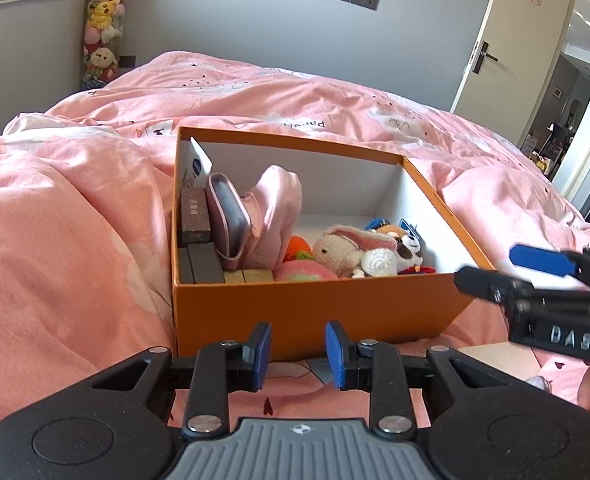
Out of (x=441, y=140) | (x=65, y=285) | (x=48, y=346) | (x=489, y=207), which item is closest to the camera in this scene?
(x=48, y=346)

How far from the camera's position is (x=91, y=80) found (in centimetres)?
161.8

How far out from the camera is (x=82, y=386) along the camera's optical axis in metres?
0.06

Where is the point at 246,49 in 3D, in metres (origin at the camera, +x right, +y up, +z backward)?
(-0.319, 1.233, -1.837)

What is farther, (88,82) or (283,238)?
(88,82)

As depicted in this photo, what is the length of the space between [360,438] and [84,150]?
1.272ft

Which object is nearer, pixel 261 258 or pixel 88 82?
pixel 261 258

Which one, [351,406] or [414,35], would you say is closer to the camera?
[351,406]

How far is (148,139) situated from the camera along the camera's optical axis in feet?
1.63

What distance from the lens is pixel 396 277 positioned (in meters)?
0.23

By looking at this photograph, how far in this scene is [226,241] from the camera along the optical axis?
0.26m

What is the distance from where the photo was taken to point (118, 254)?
0.906ft

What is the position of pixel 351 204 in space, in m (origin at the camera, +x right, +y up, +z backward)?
(0.081, 0.052, -0.463)

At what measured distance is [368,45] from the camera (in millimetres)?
1835

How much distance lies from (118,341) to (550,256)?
340 millimetres

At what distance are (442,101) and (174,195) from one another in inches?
93.49

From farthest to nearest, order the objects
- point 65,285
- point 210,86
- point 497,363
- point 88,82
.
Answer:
1. point 88,82
2. point 210,86
3. point 497,363
4. point 65,285

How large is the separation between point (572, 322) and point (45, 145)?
495mm

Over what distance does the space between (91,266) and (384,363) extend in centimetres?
23.1

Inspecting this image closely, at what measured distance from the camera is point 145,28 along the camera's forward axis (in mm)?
1651

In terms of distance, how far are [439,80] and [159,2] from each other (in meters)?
1.98

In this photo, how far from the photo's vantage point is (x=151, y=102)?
603 millimetres

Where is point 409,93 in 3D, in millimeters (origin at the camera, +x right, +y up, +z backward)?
(804, 1042, -2034)
